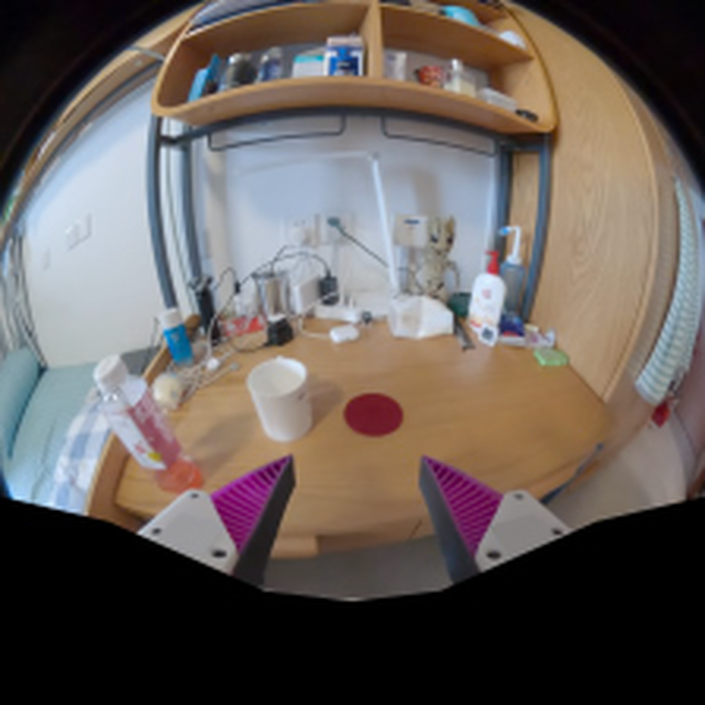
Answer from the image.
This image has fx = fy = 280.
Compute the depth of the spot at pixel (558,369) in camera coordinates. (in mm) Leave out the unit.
470
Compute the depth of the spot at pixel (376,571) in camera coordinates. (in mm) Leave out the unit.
729
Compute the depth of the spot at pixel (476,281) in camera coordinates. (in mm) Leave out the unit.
546
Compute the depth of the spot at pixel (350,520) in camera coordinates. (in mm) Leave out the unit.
264
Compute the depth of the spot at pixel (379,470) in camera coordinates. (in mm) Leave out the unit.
320
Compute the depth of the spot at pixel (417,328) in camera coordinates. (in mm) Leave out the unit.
570
